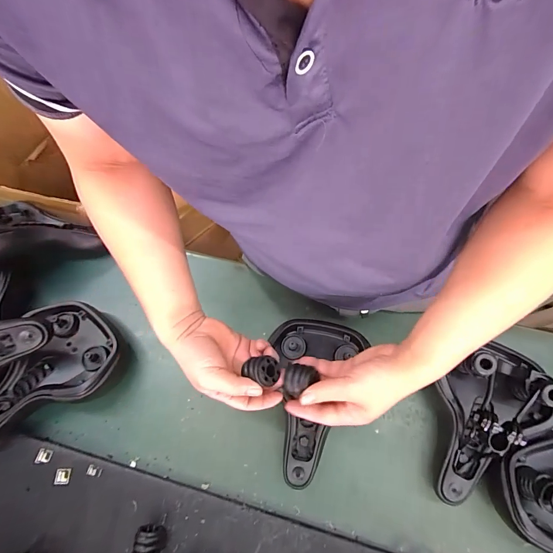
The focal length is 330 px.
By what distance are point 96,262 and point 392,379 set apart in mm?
611

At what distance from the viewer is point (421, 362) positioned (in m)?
0.346

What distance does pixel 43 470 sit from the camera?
0.541m

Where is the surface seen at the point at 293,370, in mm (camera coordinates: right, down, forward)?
(22, 115, 404)

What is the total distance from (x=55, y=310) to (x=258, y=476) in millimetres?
445

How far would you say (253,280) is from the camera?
0.667 meters

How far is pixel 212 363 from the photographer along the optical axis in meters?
0.388

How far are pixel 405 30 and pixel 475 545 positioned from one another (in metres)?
0.647

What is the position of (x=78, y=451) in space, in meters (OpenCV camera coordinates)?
(-0.323, 0.288, 0.557)

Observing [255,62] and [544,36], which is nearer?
[544,36]

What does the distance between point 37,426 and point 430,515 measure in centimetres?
65.4

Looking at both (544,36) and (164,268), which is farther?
(164,268)

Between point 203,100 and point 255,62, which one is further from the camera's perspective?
point 203,100

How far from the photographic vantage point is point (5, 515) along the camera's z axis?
0.516m

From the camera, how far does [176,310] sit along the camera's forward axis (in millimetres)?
414

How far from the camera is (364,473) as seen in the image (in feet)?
1.714

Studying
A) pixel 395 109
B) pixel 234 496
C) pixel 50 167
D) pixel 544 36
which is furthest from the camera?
pixel 50 167

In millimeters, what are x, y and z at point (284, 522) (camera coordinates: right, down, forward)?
(14, 371, 491)

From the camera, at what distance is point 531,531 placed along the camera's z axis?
41.7 centimetres

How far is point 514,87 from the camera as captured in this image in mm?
153

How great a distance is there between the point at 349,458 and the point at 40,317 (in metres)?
0.565

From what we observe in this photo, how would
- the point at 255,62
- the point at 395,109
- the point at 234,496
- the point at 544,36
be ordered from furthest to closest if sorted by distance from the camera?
the point at 234,496 → the point at 395,109 → the point at 255,62 → the point at 544,36

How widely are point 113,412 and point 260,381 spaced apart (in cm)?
34.8
